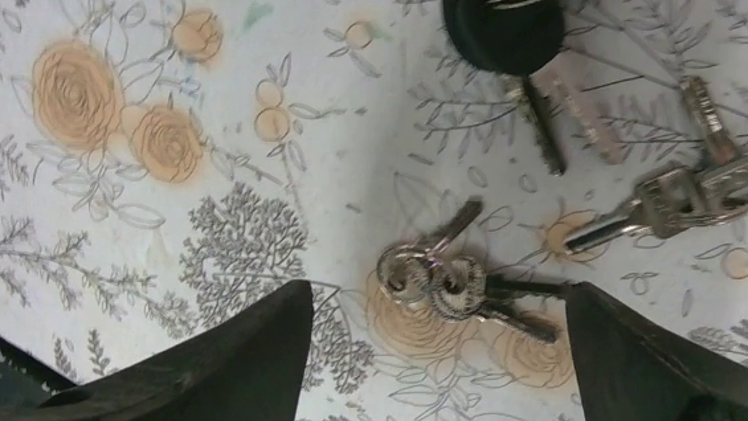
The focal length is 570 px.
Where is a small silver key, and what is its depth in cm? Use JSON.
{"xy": [735, 180], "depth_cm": 15.8}
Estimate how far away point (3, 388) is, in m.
0.25
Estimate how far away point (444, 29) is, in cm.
17.0
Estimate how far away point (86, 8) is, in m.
0.20
